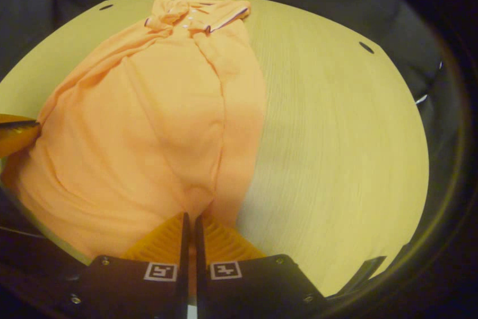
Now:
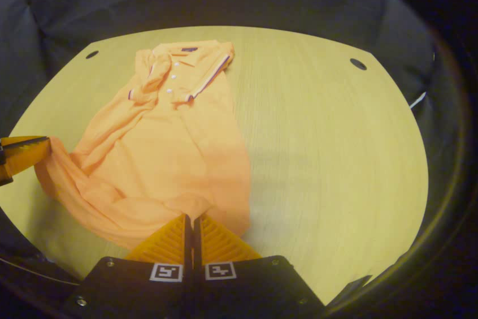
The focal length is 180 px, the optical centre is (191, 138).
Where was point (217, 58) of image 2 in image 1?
[235, 8]
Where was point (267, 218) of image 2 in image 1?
[288, 139]
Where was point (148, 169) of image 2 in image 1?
[155, 79]
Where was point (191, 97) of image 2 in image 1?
[209, 29]
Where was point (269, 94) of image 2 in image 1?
[283, 42]
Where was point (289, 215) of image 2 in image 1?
[310, 140]
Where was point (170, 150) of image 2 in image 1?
[182, 65]
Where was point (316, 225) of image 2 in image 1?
[338, 159]
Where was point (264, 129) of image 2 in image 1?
[278, 62]
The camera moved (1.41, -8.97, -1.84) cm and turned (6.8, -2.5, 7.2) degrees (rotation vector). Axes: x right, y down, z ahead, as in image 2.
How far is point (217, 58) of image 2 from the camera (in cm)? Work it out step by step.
In image 1: (235, 8)
Lens distortion: too large to triangulate
Depth ≈ 29.2 cm
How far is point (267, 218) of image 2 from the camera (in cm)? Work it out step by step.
In image 1: (288, 139)
Lens distortion: too large to triangulate
Depth ≈ 16.2 cm
